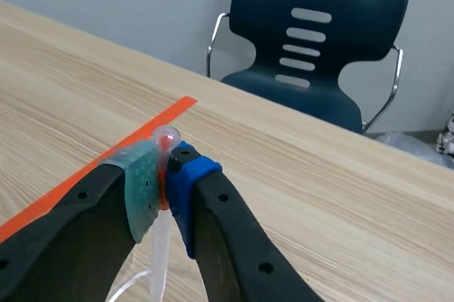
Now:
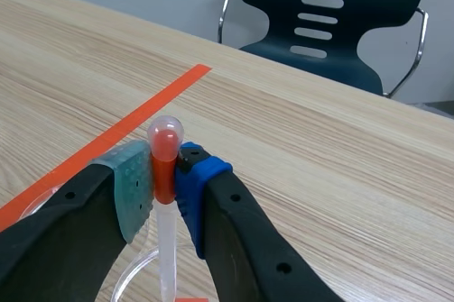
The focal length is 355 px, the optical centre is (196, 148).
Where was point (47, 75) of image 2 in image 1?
[42, 102]
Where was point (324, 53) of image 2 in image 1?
[307, 83]
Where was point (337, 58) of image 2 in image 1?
[319, 88]
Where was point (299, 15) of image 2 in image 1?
[284, 47]
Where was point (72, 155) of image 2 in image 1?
[64, 181]
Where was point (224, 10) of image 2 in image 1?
[213, 39]
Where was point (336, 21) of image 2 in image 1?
[318, 53]
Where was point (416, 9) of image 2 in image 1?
[392, 46]
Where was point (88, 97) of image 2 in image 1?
[80, 125]
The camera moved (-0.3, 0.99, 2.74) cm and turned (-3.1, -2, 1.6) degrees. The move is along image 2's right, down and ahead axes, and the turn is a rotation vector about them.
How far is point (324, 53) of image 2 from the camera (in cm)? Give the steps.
Match in image 1: (307, 83)
Lens distortion: small
Without the rotation = (307, 83) rotated by (3.1, 2, -1.6) degrees = (320, 59)
Shift in y = 59 - 53 = 6 px, too small to triangulate
Depth: about 106.7 cm
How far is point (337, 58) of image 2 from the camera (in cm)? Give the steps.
Match in image 1: (319, 88)
Lens distortion: small
Without the rotation = (319, 88) rotated by (3.1, 2, -1.6) degrees = (332, 63)
Shift in x = 332 - 337 = -5 px, too small to triangulate
Depth: about 105.7 cm
